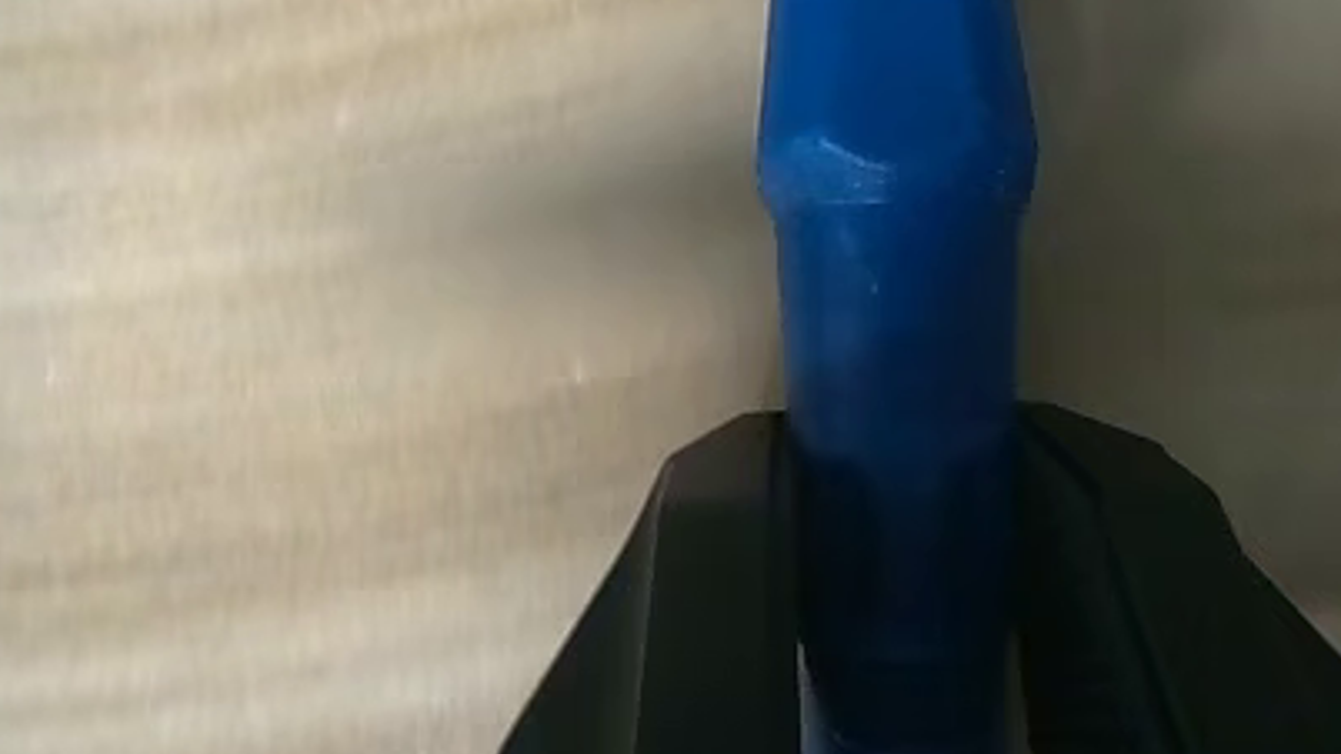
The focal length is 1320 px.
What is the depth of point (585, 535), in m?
0.11
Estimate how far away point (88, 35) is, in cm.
11.3
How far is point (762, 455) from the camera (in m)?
0.09
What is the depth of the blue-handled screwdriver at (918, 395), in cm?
8.7
